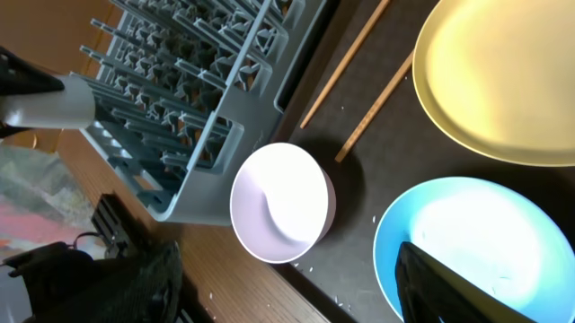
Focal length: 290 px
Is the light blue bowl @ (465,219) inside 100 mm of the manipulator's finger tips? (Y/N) N
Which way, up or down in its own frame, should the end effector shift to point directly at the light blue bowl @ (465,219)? down
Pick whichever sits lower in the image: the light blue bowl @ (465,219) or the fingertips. the fingertips
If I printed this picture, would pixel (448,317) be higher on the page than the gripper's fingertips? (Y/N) N
